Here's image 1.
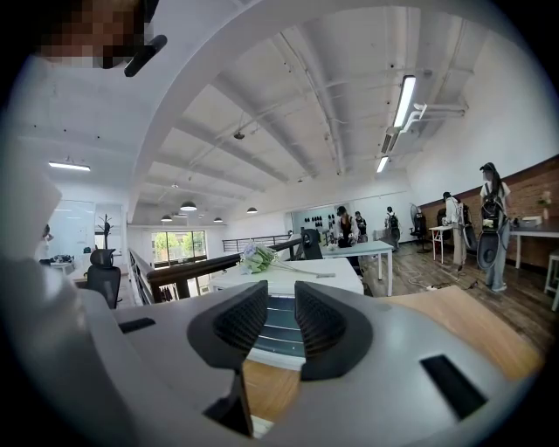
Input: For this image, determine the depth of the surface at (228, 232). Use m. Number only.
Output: 7.68
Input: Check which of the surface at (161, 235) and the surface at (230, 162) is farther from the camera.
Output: surface at (161, 235)
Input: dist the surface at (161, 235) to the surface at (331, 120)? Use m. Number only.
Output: 8.97
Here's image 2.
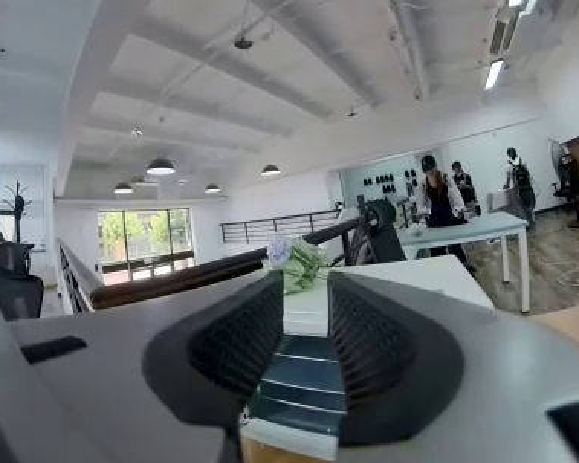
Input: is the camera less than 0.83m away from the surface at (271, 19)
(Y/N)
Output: N
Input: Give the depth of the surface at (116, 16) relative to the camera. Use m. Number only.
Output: 0.65
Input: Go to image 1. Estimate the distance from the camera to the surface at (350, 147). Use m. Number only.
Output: 3.71
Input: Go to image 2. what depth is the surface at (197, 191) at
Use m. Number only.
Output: 7.65
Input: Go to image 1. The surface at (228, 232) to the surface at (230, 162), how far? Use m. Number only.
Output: 4.64
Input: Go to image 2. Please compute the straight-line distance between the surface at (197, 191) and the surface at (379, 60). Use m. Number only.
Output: 6.81
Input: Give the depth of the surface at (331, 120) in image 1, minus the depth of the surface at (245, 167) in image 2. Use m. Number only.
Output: -5.23
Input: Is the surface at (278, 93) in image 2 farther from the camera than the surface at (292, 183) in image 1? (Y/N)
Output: N
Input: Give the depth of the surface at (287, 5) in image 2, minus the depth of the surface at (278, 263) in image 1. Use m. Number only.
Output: 1.49
